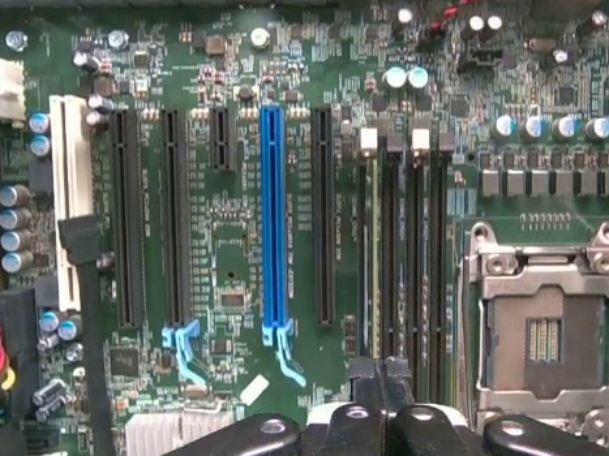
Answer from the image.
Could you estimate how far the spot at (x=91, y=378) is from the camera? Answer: about 0.227 m
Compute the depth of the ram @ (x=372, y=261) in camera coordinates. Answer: about 0.220 m
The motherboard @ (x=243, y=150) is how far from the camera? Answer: about 0.220 m
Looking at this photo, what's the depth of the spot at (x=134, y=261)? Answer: about 0.222 m
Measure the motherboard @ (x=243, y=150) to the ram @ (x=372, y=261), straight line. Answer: about 0.073 m
